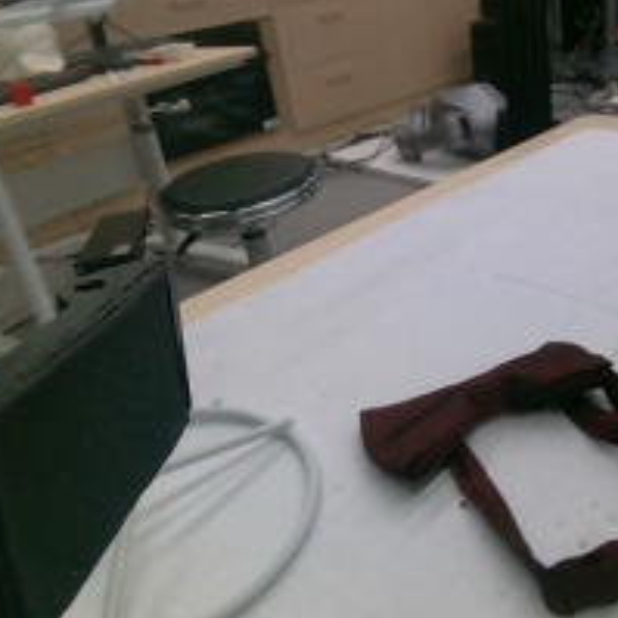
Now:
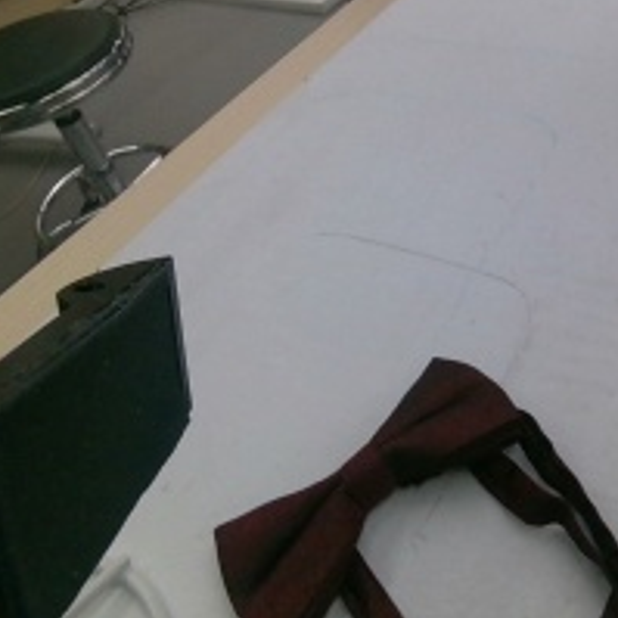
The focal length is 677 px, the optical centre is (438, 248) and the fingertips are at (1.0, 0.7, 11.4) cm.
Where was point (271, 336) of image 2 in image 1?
[421, 320]
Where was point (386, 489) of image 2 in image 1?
[496, 407]
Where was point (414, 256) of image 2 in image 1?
[542, 288]
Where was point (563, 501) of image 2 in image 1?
out of view
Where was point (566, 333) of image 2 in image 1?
out of view
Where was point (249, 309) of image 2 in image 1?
[406, 304]
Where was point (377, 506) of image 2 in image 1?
[486, 420]
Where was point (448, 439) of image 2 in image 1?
[550, 372]
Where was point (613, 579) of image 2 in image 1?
out of view
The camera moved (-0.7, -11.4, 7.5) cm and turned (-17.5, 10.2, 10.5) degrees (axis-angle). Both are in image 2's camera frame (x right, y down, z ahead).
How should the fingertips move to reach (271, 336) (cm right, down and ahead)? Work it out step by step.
Match in image 1: (421, 320)
Lens distortion: small
With the camera's turn undone = (421, 320) rotated by (17.5, -10.2, -10.5) degrees = (292, 125)
Shift in y = 125 − 336 = -211 px
Pixels from centre = 125 − 248 = -123 px
Depth = (focal length × move down − pixels from centre × move ahead) / shift = (677 × (-11.4) − (-123) × 7.5) / (-211) = (-7717.8 − (-922.5)) / (-211) = -6795.3 / (-211) = 32.2 cm
Right of the camera = (x − centre x) × depth / focal length = (271 − 438) × 32.2 / 677 = -7.9 cm
Down from the camera = (y − centre y) × depth / focal length = (336 − 248) × 32.2 / 677 = 4.2 cm
Offset = (right, down, depth) − fingertips = (-7.9, 4.2, 32.2) − (1.0, 0.7, 11.4) = (-8.9, 3.5, 20.8) cm
Between the fingers? no
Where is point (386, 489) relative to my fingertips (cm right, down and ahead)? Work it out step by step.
Match in image 1: (496, 407)
Lens distortion: small
With the camera's turn undone = (496, 407) rotated by (17.5, -10.2, -10.5) degrees = (384, 196)
Shift in y = 196 − 489 = -293 px
Pixels from centre = 196 − 248 = -52 px
Depth = (focal length × move down − pixels from centre × move ahead) / shift = (677 × (-11.4) − (-52) × 7.5) / (-293) = (-7717.8 − (-390)) / (-293) = -7327.8 / (-293) = 25.0 cm
Right of the camera = (x − centre x) × depth / focal length = (386 − 438) × 25.0 / 677 = -1.9 cm
Down from the camera = (y − centre y) × depth / focal length = (489 − 248) × 25.0 / 677 = 8.9 cm
Offset = (right, down, depth) − fingertips = (-1.9, 8.9, 25.0) − (1.0, 0.7, 11.4) = (-2.9, 8.2, 13.6) cm
Between the fingers? no
